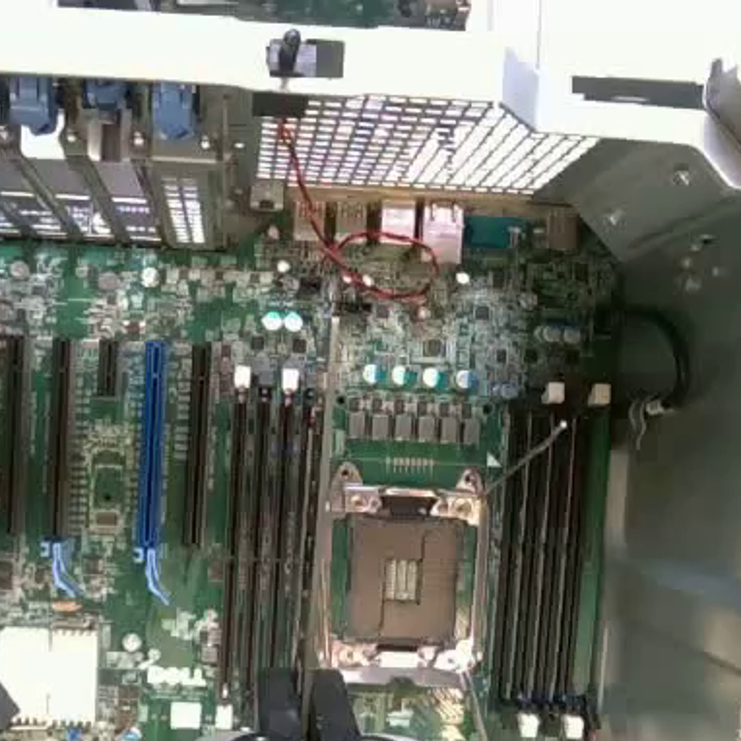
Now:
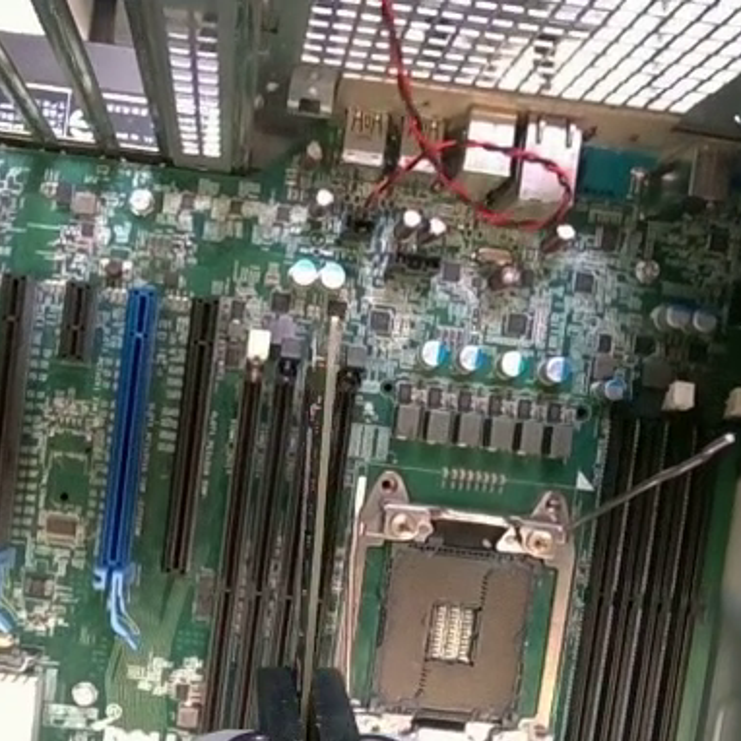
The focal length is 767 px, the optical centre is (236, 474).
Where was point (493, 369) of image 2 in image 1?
[418, 382]
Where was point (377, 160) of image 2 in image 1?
[319, 237]
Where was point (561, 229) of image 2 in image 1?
[459, 277]
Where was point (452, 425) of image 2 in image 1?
[390, 425]
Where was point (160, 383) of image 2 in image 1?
[172, 408]
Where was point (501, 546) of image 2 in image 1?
[433, 512]
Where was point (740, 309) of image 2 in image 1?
[599, 324]
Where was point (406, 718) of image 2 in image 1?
[372, 645]
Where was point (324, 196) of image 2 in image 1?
[283, 266]
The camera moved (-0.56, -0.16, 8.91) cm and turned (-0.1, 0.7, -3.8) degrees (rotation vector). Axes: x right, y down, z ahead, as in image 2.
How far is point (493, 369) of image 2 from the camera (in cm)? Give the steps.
Same point in image 1: (418, 382)
Lens distortion: small
With the camera's turn undone = (418, 382) rotated by (0.1, -0.7, 3.8) degrees = (414, 393)
Parallax in x = 414 - 493 = -79 px
Pixels from centre = 414 - 236 = 178 px
Depth = (focal length · move right - pixels from centre · move ahead) / parallax = (767 · (-0.56) - 178 · 8.91) / (-79) = (-429.52 - 1585.98) / (-79) = -2015.5 / (-79) = 25.5 cm
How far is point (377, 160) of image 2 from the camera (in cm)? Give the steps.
Same point in image 1: (319, 237)
Lens distortion: small
With the camera's turn undone = (319, 237) rotated by (0.1, -0.7, 3.8) degrees = (325, 242)
Parallax in y = 242 - 160 = 82 px
Pixels from centre = 242 - 474 = -232 px
Depth = (focal length · move down - pixels from centre · move ahead) / parallax = (767 · (-0.16) - (-232) · 8.91) / 82 = (-122.72 - (-2067.12)) / 82 = 1944.4 / 82 = 23.7 cm
